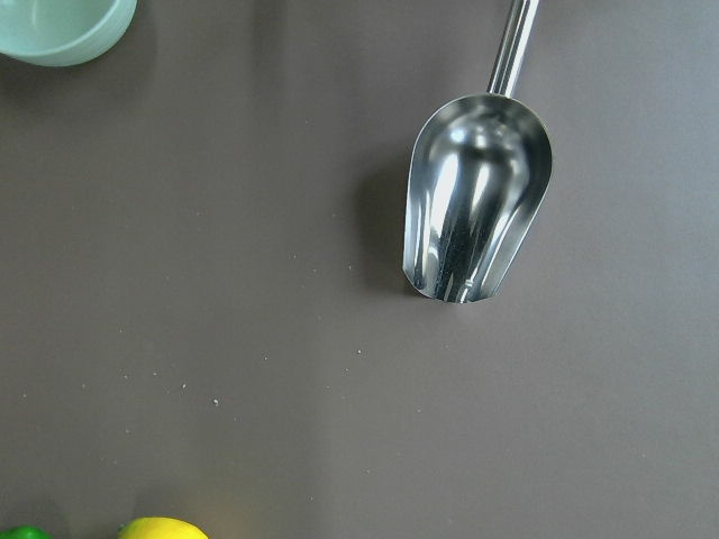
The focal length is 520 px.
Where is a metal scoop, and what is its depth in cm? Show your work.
Position in the image: (480, 168)
Endpoints: (415, 144), (550, 156)
Size in the image = √((550 − 415)² + (156 − 144)²) = 136 px
True size ≈ 9.2 cm
Distance = focal length × true size / size in the image = 520 × 9.2 / 136 = 35.2 cm
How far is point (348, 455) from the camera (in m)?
0.380
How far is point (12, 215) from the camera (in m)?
0.407
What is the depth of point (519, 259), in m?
0.390
